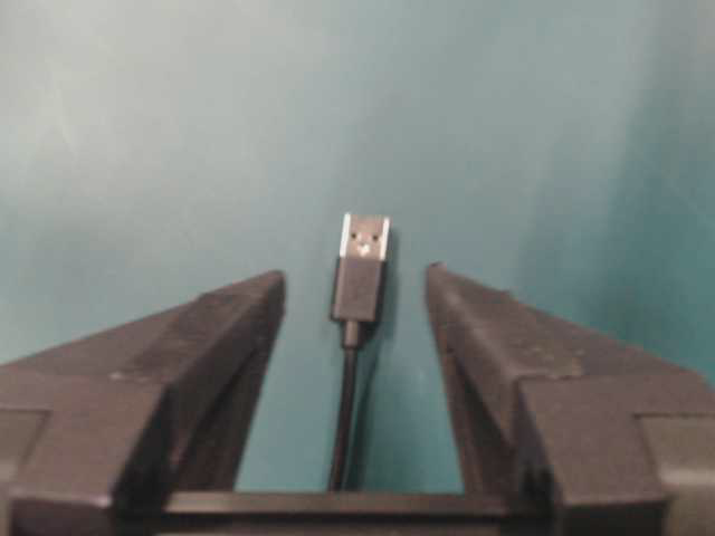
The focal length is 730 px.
Q1. Tell me if the spot at <619, 396> is nearer to the camera than 200 millimetres. Yes or no?
A1. yes

Q2. i need the depth for the spot at <50, 84>
Give it in millimetres. Tell me briefly.
A2. Roughly 162 millimetres from the viewpoint.

Q3. Does the spot at <21, 225> lie farther from the camera than the spot at <85, 428>? Yes or no?
A3. yes

Q4. Is the spot at <28, 46> at a shallower depth than the spot at <607, 421>? Yes or no?
A4. no

Q5. Quick one: depth of the spot at <56, 121> in millimetres? Tell me briefly.
A5. 163 millimetres or so.

